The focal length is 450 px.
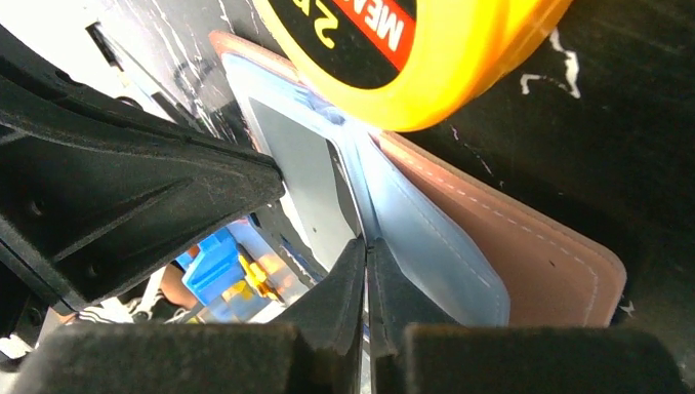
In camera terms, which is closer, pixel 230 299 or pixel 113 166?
pixel 113 166

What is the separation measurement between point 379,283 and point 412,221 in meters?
0.021

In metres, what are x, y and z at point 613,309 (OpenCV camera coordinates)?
(0.047, 0.020, 0.076)

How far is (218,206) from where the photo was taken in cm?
17.3

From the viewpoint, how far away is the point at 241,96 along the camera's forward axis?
0.569 feet

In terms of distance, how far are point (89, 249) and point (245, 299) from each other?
708mm

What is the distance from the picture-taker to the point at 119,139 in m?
0.145

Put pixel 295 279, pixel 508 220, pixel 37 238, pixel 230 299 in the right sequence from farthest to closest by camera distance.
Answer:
pixel 230 299 > pixel 295 279 > pixel 37 238 > pixel 508 220

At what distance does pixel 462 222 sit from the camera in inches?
3.81

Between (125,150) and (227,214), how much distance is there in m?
0.045

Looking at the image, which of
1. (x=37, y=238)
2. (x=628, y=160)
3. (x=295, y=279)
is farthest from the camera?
(x=295, y=279)

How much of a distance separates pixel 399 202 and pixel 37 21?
64.7cm

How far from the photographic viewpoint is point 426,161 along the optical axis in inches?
3.75

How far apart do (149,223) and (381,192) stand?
3.71 inches

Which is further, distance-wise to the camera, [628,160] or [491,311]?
[491,311]

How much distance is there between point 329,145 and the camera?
0.131 m

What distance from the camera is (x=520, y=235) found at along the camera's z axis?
83 mm

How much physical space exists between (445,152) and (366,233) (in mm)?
49

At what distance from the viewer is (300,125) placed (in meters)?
0.143

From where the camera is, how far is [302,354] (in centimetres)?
3.8

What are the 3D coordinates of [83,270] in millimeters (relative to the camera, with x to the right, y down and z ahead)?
(-92, 25, 159)

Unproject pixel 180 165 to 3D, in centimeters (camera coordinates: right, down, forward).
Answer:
(-5.8, -1.1, 15.8)

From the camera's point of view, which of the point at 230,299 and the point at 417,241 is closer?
the point at 417,241
